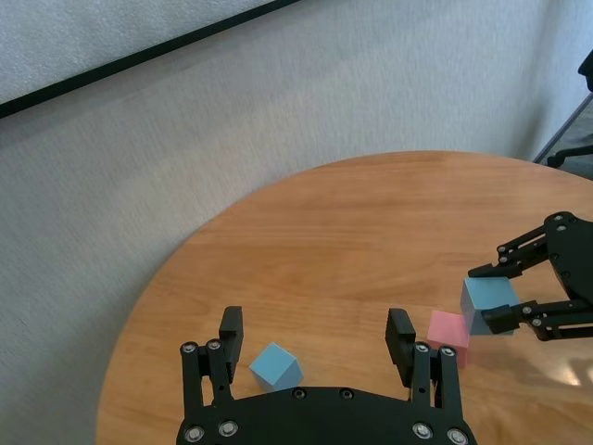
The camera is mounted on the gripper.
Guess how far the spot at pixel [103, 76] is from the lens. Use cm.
Around 38.3 cm.

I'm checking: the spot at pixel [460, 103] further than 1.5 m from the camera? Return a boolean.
false

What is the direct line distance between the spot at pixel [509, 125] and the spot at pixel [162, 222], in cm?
Roughly 131.5 cm in a straight line.

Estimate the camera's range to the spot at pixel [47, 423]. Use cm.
It's 47.9 cm away.

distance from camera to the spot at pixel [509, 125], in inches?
It's about 51.8 in away.

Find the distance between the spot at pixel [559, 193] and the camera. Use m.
0.421 m.

